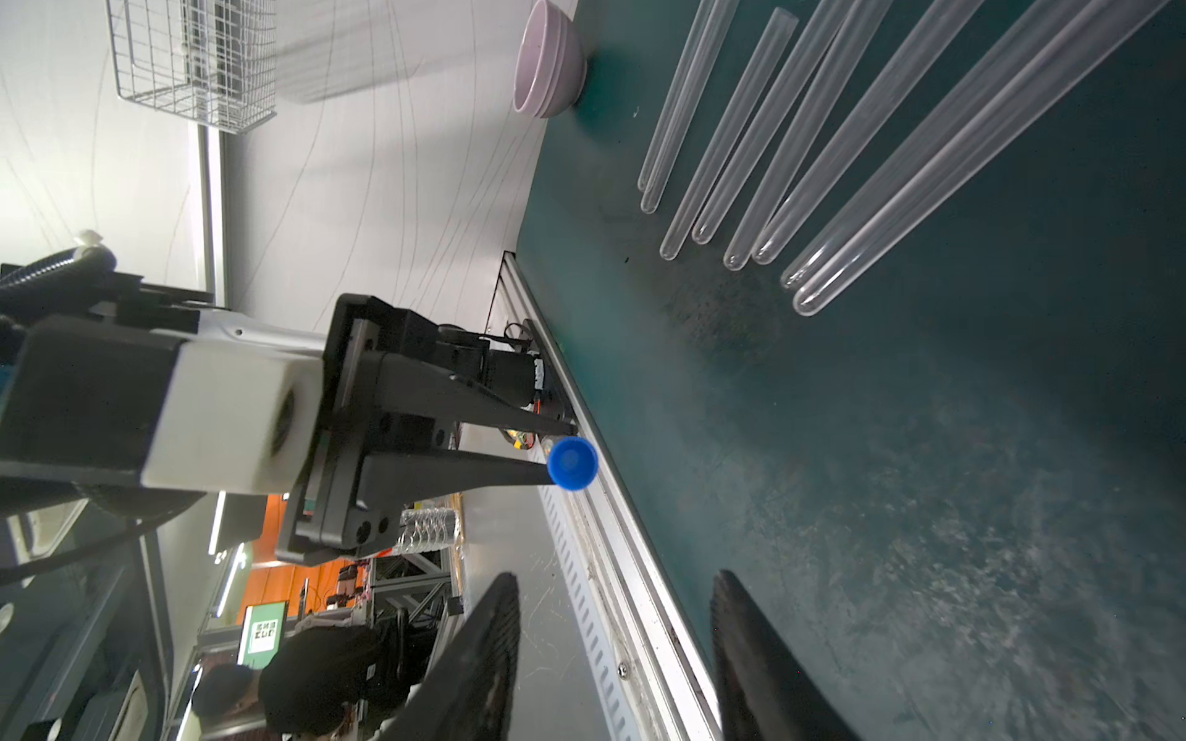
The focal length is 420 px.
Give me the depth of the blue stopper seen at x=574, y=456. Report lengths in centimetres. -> Depth: 17.2 centimetres.
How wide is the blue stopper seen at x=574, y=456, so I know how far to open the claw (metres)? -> The blue stopper seen at x=574, y=456: about 0.020 metres.
